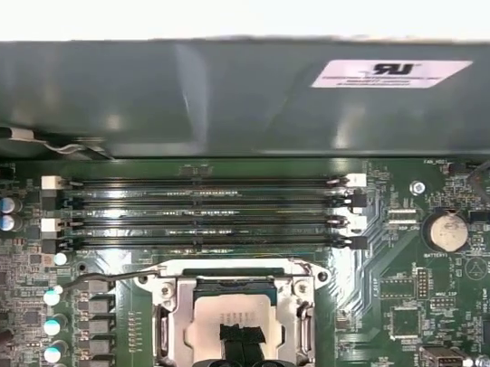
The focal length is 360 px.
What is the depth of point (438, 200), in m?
0.19
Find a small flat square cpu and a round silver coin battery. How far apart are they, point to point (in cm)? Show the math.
Small flat square cpu: pixel (235, 311), depth ~ 18.2 cm
Round silver coin battery: pixel (441, 230), depth ~ 18.7 cm
Offset in the image plane ~ 11.7 cm
Depth offset = 18.7 - 18.2 = 0.5 cm
Distance = sqrt(offset in the image plane**2 + depth offset**2) = sqrt(11.7**2 + 0.5**2) = 11.7 cm
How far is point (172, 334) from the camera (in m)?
0.18
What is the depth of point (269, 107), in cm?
10.7
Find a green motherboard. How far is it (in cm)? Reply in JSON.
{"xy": [383, 282], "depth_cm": 19.2}
